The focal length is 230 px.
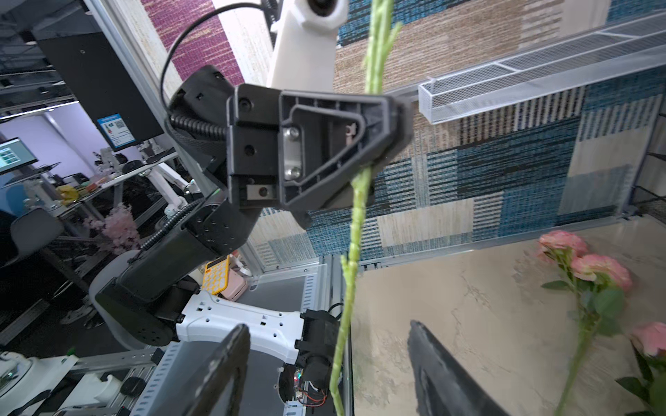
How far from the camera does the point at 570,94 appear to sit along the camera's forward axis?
1.581 feet

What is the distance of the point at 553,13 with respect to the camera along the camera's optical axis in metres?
0.418

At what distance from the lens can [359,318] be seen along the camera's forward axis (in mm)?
552

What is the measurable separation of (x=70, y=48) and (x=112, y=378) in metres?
0.743

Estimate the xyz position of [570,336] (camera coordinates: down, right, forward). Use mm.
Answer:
(214, 424, 410)

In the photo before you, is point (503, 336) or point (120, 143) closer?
point (503, 336)

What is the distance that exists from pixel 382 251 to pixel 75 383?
93.3cm

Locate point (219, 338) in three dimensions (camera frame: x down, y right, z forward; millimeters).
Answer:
(200, -178, 377)

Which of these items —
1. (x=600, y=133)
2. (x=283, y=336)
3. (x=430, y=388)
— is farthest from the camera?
(x=600, y=133)

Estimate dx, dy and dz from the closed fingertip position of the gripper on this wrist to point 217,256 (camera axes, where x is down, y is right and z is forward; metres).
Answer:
(0.011, -0.148, 0.213)

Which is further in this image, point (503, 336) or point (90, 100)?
point (90, 100)

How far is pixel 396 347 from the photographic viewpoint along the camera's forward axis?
478mm

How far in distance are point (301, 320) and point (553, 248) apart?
20.96 inches

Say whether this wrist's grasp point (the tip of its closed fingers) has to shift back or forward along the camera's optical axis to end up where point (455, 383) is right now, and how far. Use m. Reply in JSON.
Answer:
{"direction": "back", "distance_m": 0.031}

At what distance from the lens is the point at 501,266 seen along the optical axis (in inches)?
21.64

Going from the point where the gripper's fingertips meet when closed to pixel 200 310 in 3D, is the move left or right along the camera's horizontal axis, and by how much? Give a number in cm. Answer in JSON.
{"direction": "left", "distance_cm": 21.1}

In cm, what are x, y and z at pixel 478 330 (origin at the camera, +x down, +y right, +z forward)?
(22.8, 29.3, 45.9)

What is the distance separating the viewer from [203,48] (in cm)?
46.9

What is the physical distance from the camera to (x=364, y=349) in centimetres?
49.4

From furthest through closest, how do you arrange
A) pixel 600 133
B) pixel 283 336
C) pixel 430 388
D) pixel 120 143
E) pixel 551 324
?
1. pixel 120 143
2. pixel 600 133
3. pixel 551 324
4. pixel 283 336
5. pixel 430 388

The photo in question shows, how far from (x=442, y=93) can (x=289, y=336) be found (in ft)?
1.576

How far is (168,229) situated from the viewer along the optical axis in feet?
1.051

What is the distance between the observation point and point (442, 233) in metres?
0.679

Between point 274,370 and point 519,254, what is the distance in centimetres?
62.0

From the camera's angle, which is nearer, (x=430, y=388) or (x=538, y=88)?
(x=430, y=388)

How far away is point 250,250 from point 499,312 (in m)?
0.652

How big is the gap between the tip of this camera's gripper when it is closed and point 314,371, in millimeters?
344
